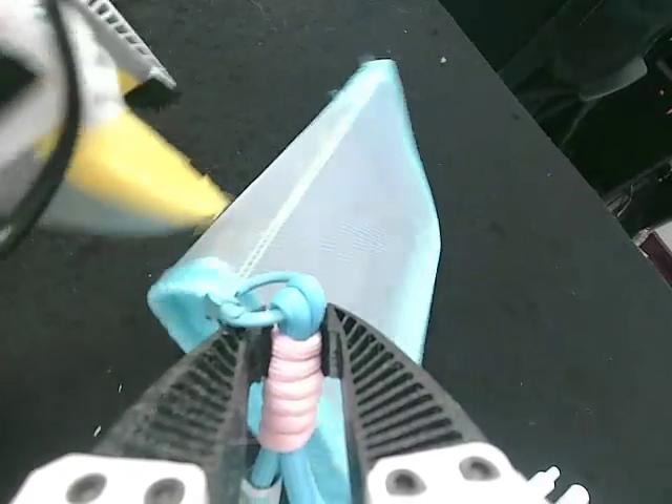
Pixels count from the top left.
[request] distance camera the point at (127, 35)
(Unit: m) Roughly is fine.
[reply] About 0.15 m.
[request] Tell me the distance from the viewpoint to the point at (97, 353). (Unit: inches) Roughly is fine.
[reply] 9 in, roughly.
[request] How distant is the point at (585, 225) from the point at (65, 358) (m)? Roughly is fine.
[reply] 0.37 m or so.
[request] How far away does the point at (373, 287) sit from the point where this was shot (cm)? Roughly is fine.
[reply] I'd say 27 cm.
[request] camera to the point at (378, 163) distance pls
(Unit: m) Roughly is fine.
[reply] I'd say 0.32 m.
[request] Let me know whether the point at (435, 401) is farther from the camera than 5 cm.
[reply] Yes
